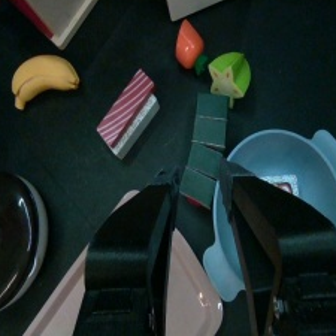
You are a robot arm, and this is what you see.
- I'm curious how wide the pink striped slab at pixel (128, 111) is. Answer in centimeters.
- 2.7 cm.
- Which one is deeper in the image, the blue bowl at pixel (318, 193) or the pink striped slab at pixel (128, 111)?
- The pink striped slab.
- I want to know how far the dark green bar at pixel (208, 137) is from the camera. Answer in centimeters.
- 25.7 cm.
